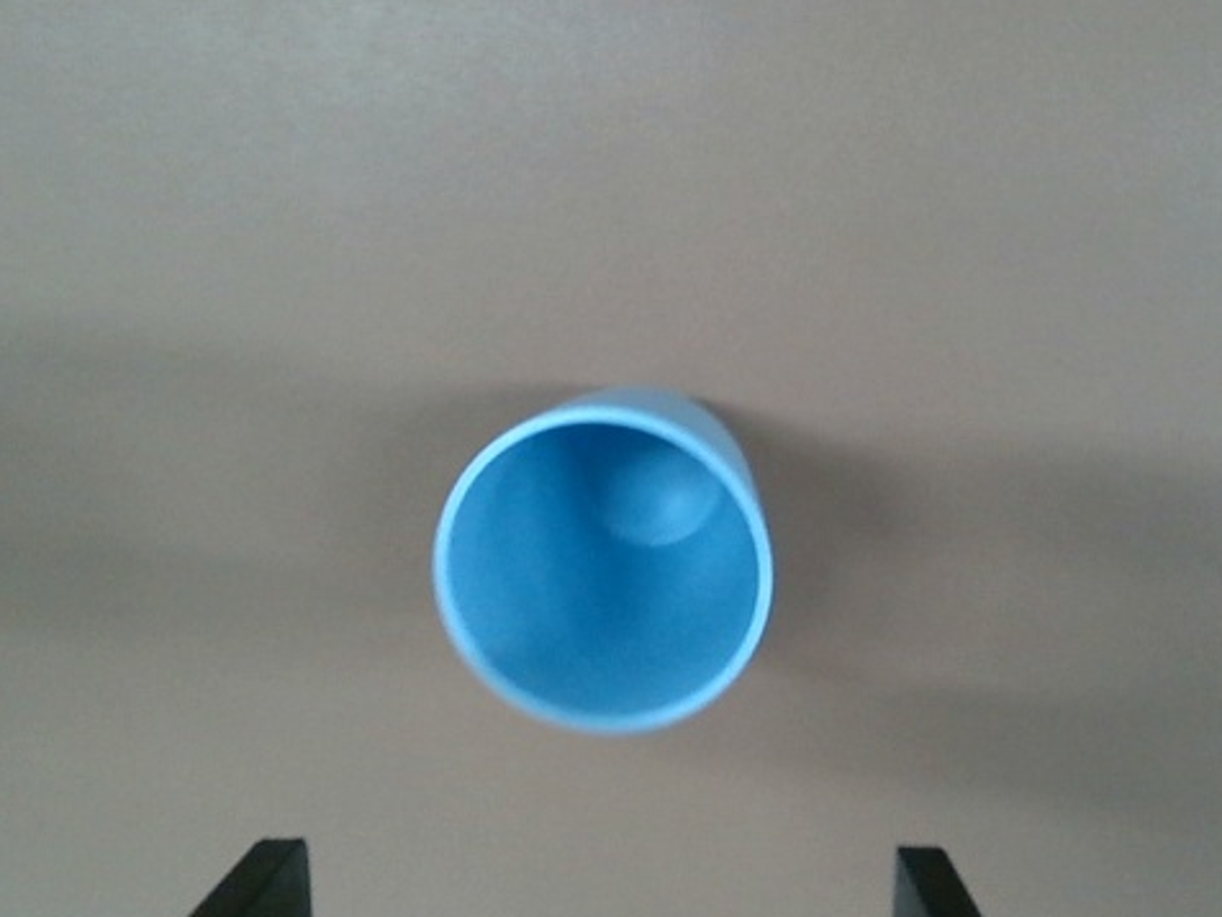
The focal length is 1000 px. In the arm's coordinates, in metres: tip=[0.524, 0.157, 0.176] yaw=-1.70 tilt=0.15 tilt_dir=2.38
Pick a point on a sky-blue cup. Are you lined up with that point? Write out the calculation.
Sky-blue cup: at (604, 553)
Going straight down, the gripper lands at: (665, 646)
Offset right in the picture: about -0.025 m
Offset up in the picture: about 0.007 m
Picture right, in the arm's axes = (cos(yaw), sin(yaw)) = (cos(-1.70), sin(-1.70)) = (-0.129, -0.992)
Picture up, in the arm's axes = (-sin(yaw), cos(yaw)) = (0.992, -0.129)
Move = offset right * picture right + offset up * picture up = -0.025 * (-0.129, -0.992) + 0.007 * (0.992, -0.129) = (0.010, 0.024) m
Goal = tip + move = (0.524, 0.157) + (0.010, 0.024) = (0.534, 0.181) m
Length of the move = sqrt(0.010^2 + 0.024^2) = 0.026 m
Lined up (within 0.02 m)? 0.026 >= 0.02, so no
